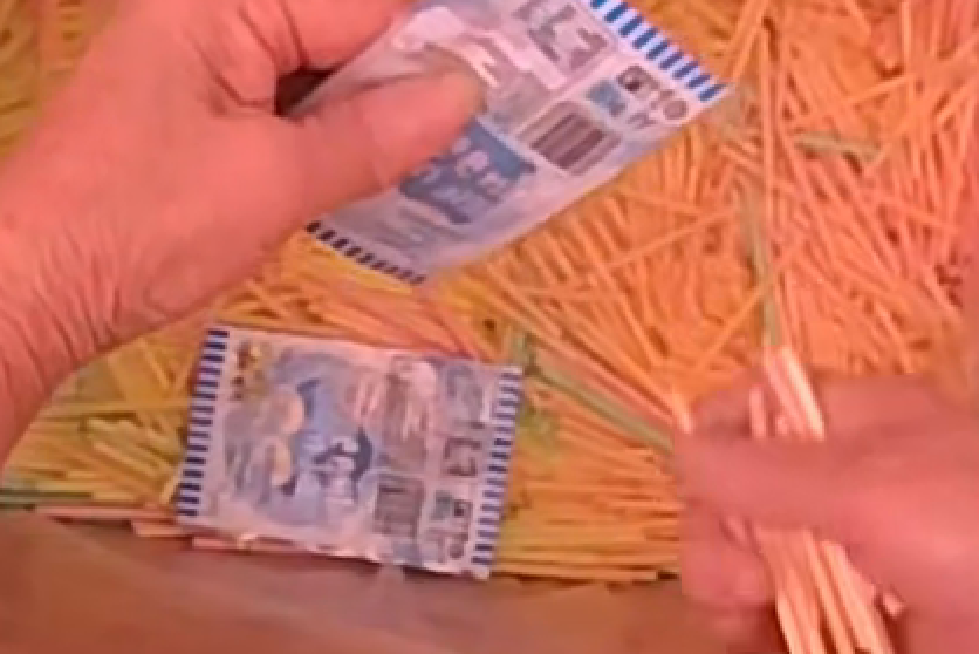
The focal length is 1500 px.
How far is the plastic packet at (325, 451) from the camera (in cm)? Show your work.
Opposite edges: (186, 425), (508, 477)
Real size ≈ 10.9 cm
Size in the image = √((508 − 186)² + (477 − 425)²) = 326 px
Depth = focal length × real size ÷ size in the image = 1500 × 10.9 ÷ 326 = 50.2 cm
